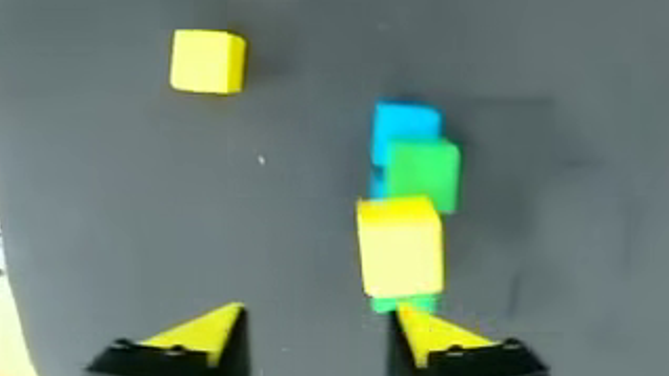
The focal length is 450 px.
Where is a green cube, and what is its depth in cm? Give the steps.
Pixel: (419, 164)
Edge pixels: (386, 176), (459, 176)
Size in the image = 459 − 386 = 73 px
Physical size ≈ 3.3 cm
Distance = focal length × physical size / size in the image = 450 × 3.3 / 73 = 20.3 cm
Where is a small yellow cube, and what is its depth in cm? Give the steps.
Pixel: (396, 227)
Edge pixels: (361, 250), (441, 243)
Size in the image = √((441 − 361)² + (250 − 243)²) = 80 px
Physical size ≈ 3.1 cm
Distance = focal length × physical size / size in the image = 450 × 3.1 / 80 = 17.4 cm
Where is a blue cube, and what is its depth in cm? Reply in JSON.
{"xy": [400, 120], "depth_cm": 21.7}
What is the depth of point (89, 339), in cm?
28.8
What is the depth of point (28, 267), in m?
0.28
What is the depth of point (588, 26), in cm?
23.0
